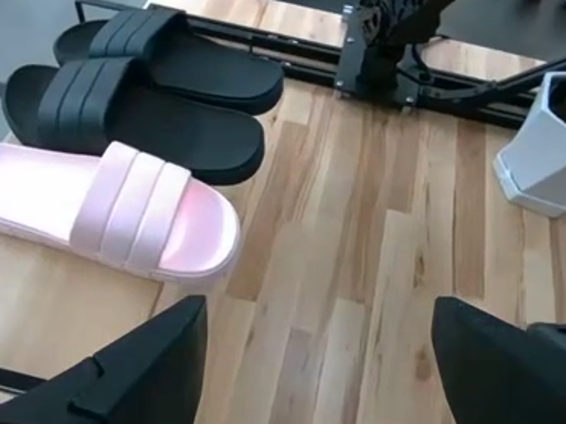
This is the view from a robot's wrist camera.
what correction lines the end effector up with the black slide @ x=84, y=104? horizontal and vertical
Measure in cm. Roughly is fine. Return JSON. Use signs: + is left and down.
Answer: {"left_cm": 19, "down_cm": -2}
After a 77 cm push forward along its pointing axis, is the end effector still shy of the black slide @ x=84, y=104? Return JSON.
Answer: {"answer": false}
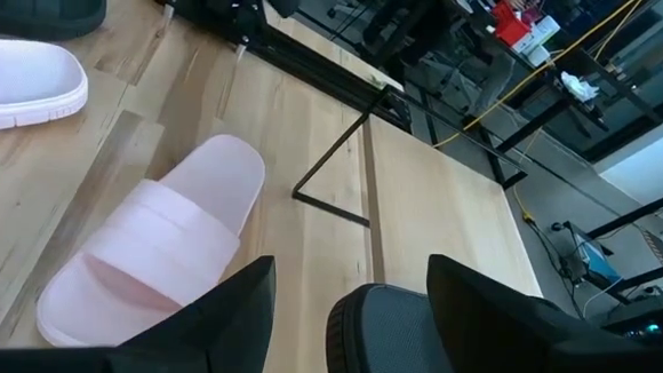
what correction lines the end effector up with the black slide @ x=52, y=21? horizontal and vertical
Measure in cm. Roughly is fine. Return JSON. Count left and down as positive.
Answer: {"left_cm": 28, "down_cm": -10}
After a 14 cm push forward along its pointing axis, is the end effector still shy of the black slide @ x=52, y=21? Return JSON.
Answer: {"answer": true}
